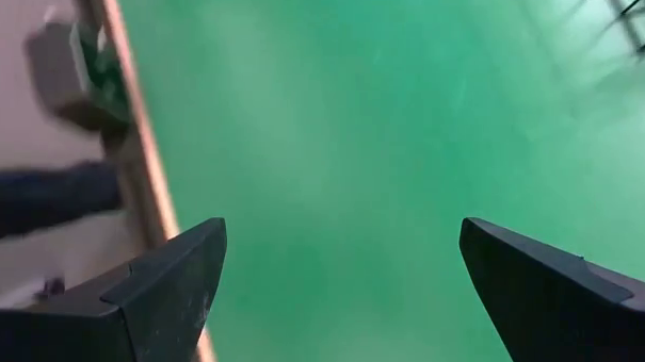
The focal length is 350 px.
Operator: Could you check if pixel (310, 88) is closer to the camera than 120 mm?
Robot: no
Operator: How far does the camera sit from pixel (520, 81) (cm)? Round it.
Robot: Somewhere near 24 cm.
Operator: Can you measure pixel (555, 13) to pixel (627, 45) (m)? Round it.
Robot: Just about 0.06 m.
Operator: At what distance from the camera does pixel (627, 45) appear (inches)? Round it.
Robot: Estimated at 10 in.
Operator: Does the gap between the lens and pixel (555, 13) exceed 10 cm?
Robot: yes
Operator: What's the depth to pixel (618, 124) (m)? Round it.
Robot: Approximately 0.23 m.
